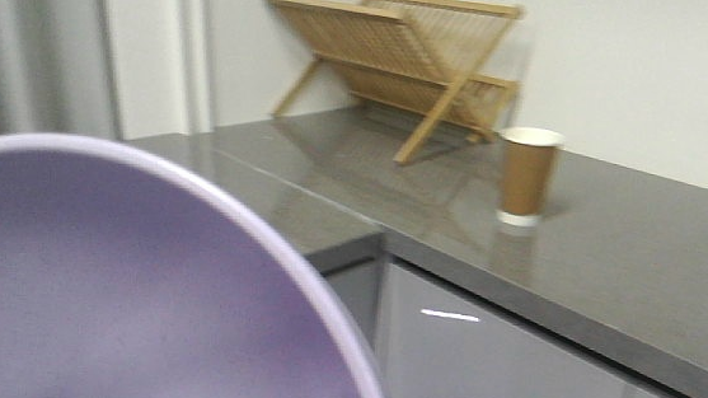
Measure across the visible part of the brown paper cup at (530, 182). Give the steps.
Real size ≈ 15.0 cm
Endpoints: (528, 223), (533, 128)
Size in pixels = √((533 − 528)² + (223 − 128)²) = 95 px
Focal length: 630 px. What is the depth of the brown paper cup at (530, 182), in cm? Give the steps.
Depth = focal length × real size ÷ size in pixels = 630 × 15.0 ÷ 95 = 99.5 cm
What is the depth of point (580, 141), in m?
1.373
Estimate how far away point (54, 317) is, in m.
0.152
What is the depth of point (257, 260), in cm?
13.0
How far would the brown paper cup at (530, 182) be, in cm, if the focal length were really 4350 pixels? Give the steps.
Depth = focal length × real size ÷ size in pixels = 4350 × 15.0 ÷ 95 = 686.8 cm
